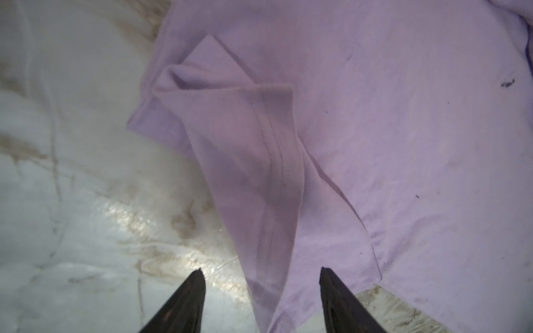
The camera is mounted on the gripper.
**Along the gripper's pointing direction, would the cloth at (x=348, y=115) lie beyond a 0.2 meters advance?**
no

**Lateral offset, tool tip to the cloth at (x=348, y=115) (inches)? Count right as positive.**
2.5

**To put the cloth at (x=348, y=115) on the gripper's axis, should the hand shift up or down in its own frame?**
up

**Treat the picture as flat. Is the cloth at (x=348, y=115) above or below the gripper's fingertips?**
above

